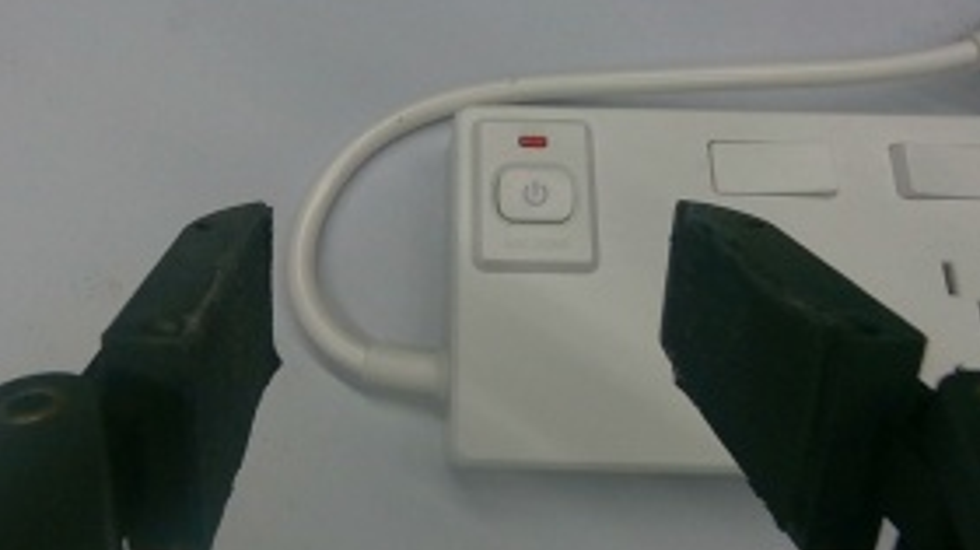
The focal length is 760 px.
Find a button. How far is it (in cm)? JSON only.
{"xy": [533, 194], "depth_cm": 18.1}
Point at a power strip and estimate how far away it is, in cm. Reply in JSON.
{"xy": [635, 306], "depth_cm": 17.4}
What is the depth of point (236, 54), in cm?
22.8
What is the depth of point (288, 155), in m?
0.216
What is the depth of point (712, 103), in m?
0.215
